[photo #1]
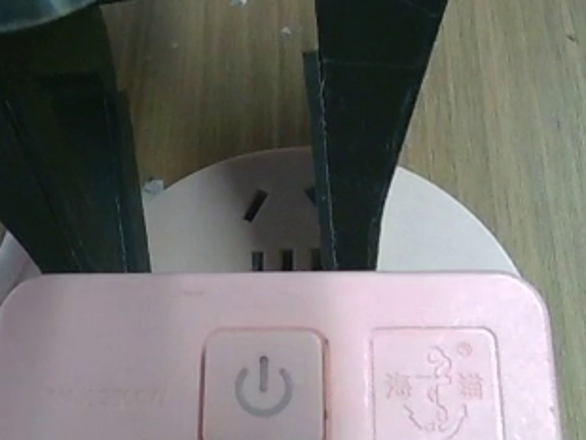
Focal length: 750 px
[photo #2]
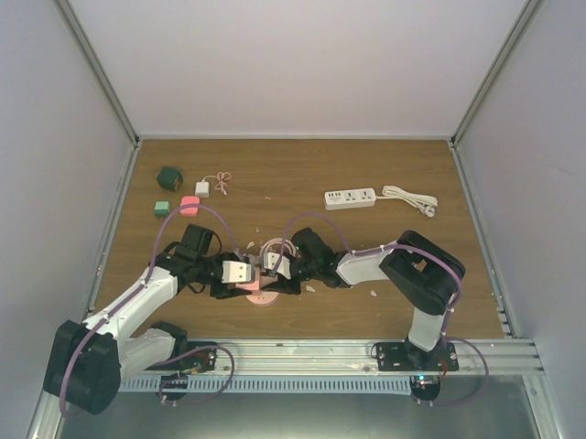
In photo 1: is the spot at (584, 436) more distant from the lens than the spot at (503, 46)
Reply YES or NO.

NO

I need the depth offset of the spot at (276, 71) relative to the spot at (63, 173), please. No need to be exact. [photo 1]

84 mm

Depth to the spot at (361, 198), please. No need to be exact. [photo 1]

114 mm

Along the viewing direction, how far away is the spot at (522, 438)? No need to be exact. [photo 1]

71 mm

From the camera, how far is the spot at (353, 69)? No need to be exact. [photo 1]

103 mm

